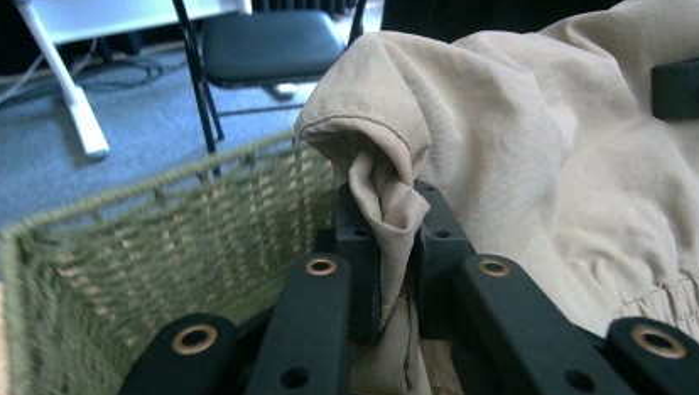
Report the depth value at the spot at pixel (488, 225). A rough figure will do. 10 cm
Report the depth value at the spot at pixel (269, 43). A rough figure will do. 96 cm
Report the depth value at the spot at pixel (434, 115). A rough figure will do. 10 cm
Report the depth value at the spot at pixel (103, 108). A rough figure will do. 147 cm
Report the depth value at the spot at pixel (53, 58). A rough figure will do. 130 cm
